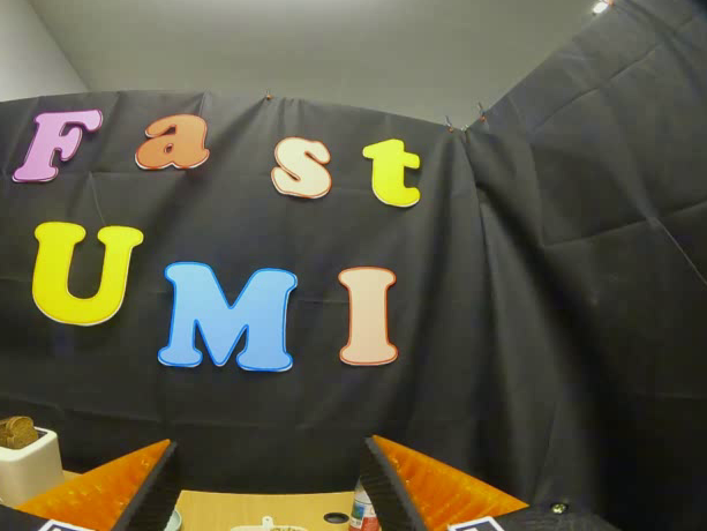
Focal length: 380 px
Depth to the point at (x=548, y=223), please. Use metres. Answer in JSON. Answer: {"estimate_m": 0.950}
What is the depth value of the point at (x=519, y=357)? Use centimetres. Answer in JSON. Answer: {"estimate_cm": 86.8}
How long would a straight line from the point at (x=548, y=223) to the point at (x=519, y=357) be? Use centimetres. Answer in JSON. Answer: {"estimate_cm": 42.1}
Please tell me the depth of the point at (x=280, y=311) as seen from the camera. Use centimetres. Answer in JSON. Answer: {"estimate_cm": 96.9}
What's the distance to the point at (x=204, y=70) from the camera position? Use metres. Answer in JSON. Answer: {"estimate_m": 2.171}
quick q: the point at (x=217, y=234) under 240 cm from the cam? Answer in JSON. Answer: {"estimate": true}
